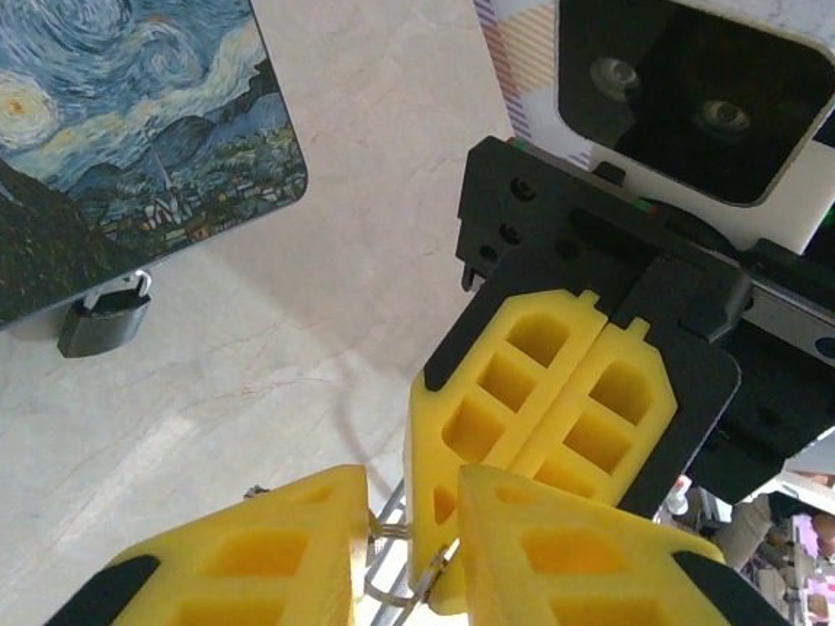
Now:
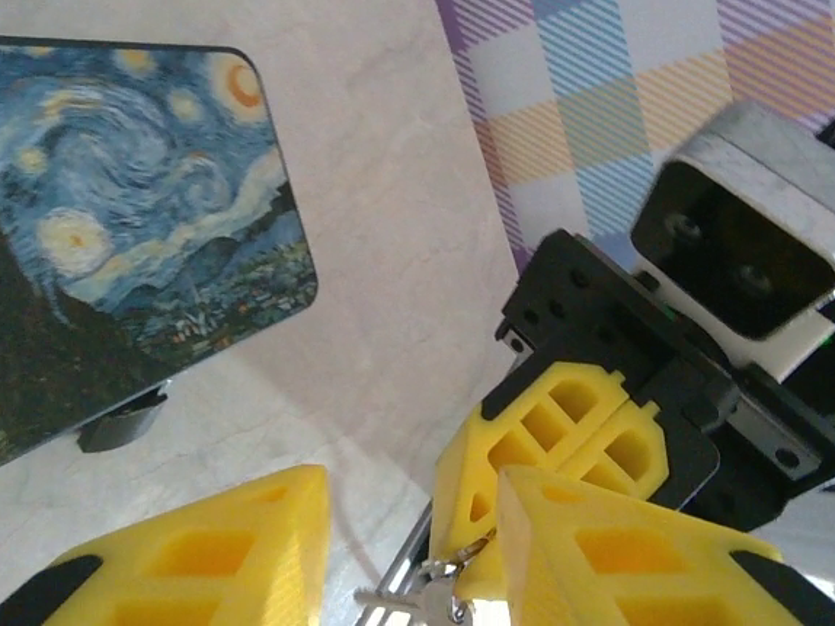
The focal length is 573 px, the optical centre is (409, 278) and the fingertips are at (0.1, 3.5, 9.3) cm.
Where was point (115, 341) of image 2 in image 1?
[73, 224]
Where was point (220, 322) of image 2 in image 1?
[196, 210]
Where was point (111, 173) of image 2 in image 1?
[53, 33]
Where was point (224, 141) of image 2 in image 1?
[190, 7]
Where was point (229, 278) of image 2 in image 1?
[204, 163]
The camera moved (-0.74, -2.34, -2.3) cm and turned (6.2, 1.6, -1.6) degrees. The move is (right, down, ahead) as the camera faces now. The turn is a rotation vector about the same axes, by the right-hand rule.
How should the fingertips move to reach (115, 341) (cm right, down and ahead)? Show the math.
Match in image 1: (73, 224)
Lens distortion: small
With the camera's turn undone = (73, 224) rotated by (-6.2, -1.6, 1.6) degrees = (54, 276)
Parallax in y = 276 - 341 = -65 px
Pixels from centre = 276 - 278 = -2 px
Depth = (focal length · move down - pixels from centre · move ahead) / parallax = (573 · (-2.34) - (-2) · (-2.3)) / (-65) = (-1340.82 - 4.6) / (-65) = -1345.42 / (-65) = 20.7 cm
Right of the camera = (x - centre x) · depth / focal length = (115 - 409) · 20.7 / 573 = -10.6 cm
Down from the camera = (y - centre y) · depth / focal length = (341 - 278) · 20.7 / 573 = 2.3 cm
From the fingertips = (right, down, depth) - fingertips = (-10.6, 2.3, 20.7) - (0.1, 3.5, 9.3) = (-10.7, -1.2, 11.4) cm
Between the fingers? no
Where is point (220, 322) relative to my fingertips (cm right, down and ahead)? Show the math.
Match in image 1: (196, 210)
Lens distortion: small
With the camera's turn undone = (196, 210) rotated by (-6.2, -1.6, 1.6) degrees = (180, 266)
Parallax in y = 266 - 322 = -56 px
Pixels from centre = 266 - 278 = -12 px
Depth = (focal length · move down - pixels from centre · move ahead) / parallax = (573 · (-2.34) - (-12) · (-2.3)) / (-56) = (-1340.82 - 27.6) / (-56) = -1368.42 / (-56) = 24.4 cm
Right of the camera = (x - centre x) · depth / focal length = (220 - 409) · 24.4 / 573 = -8.0 cm
Down from the camera = (y - centre y) · depth / focal length = (322 - 278) · 24.4 / 573 = 1.9 cm
From the fingertips = (right, down, depth) - fingertips = (-8.0, 1.9, 24.4) - (0.1, 3.5, 9.3) = (-8.1, -1.6, 15.1) cm
Between the fingers? no
